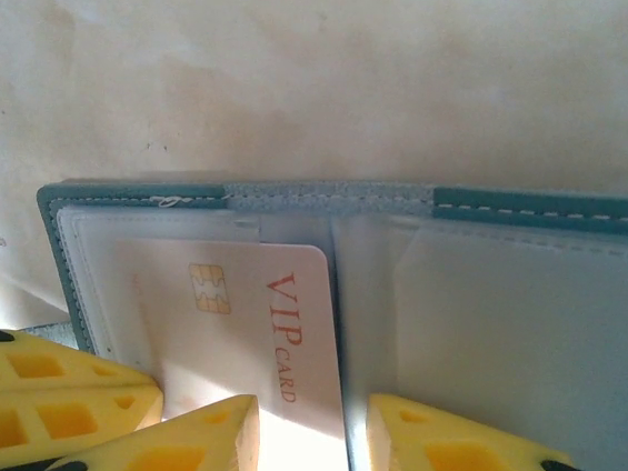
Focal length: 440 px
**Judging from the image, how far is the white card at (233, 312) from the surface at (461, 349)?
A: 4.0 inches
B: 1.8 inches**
B

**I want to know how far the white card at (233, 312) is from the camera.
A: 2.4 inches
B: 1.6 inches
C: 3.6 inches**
C

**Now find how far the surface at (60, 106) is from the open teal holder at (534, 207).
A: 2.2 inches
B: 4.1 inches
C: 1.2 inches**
B

